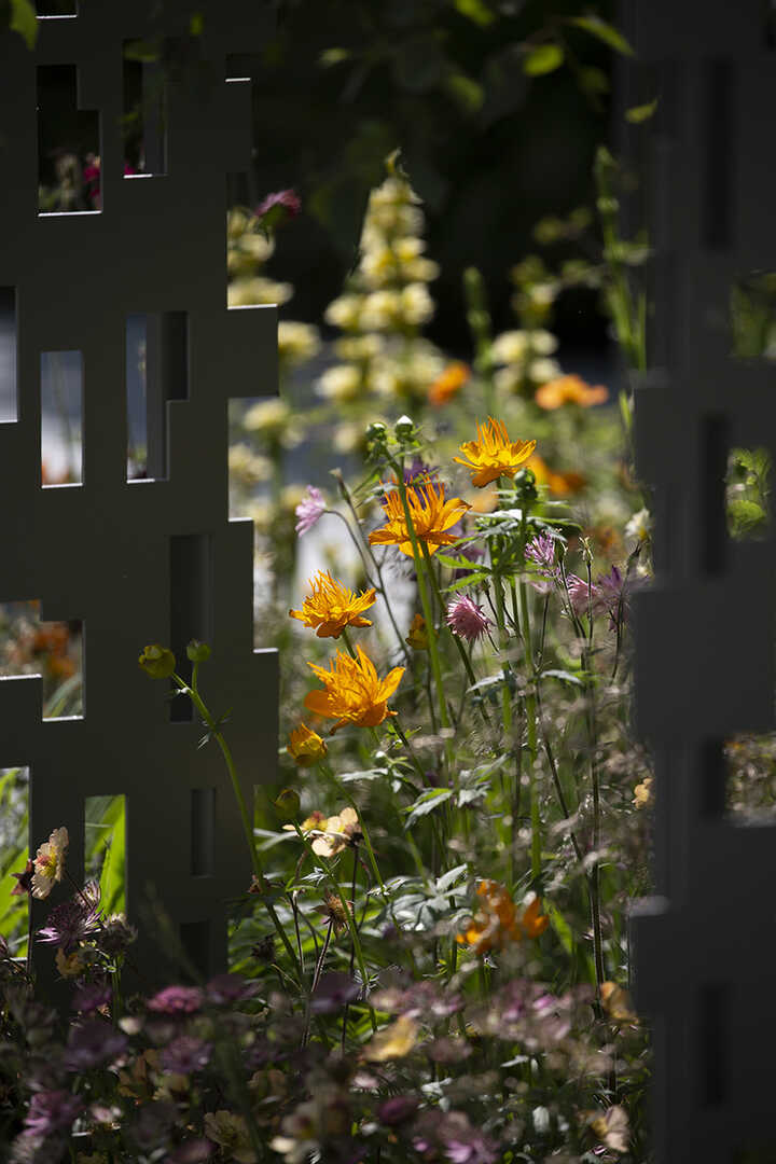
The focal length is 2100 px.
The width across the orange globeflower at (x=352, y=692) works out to 2.0 in.
